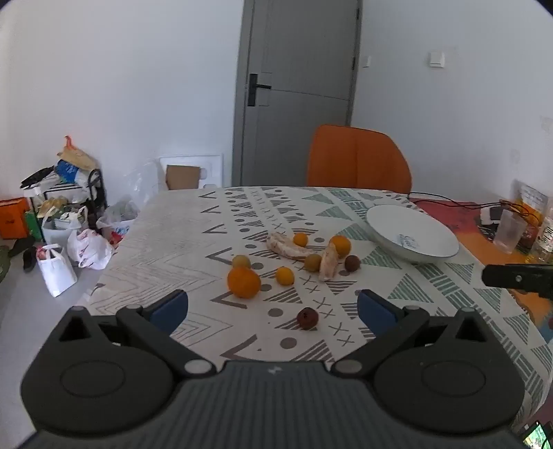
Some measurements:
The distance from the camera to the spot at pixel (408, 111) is 46.5 in.
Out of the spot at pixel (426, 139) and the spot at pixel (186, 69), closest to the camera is the spot at pixel (426, 139).
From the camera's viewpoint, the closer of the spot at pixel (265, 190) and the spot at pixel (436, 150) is the spot at pixel (265, 190).
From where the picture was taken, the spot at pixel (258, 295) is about 12.7 in away.
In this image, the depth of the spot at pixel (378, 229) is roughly 18.7 in.
